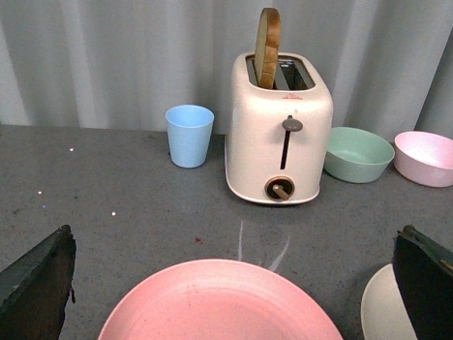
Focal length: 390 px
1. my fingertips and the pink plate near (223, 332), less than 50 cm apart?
yes
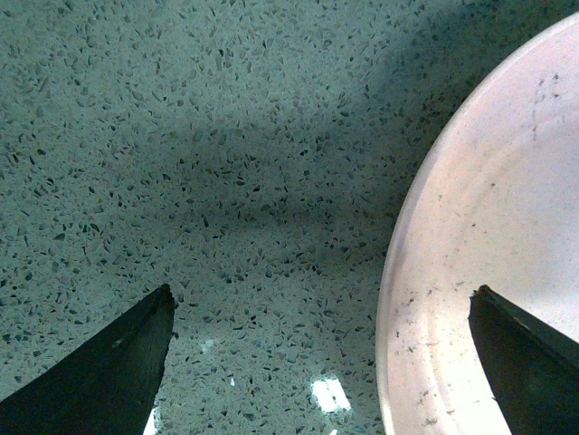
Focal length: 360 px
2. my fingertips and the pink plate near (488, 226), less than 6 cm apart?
no
